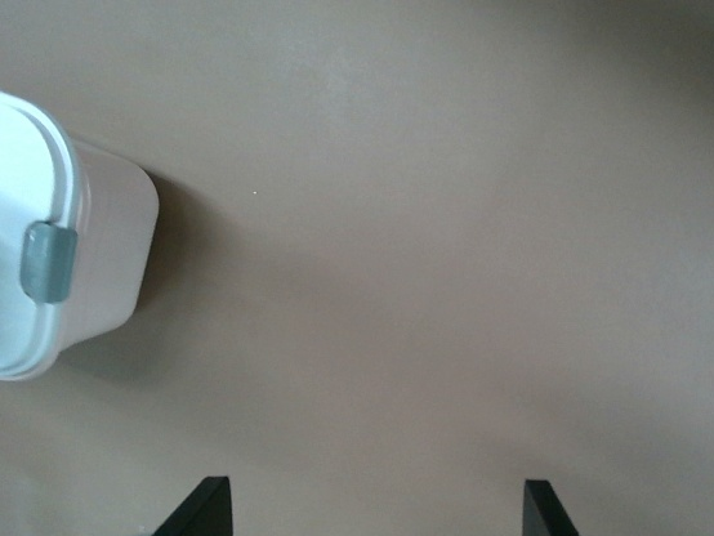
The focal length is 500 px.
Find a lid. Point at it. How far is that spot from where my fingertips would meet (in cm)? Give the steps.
Where the fingertips would meet: pixel (382, 492), depth ~ 16.4 cm
Lid: pixel (39, 164), depth ~ 39.8 cm
Ahead = object depth - fingertip depth = 39.8 - 16.4 = 23.4 cm
Right of the fingertips ~ -29.2 cm
Down from the fingertips ~ -17.8 cm
Distance = sqrt(ahead**2 + right**2 + down**2) = sqrt(23.4**2 + (-29.2)**2 + (-17.8)**2) = 41.4 cm
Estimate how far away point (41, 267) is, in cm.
40.4
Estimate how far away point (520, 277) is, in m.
0.502
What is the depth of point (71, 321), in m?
0.451
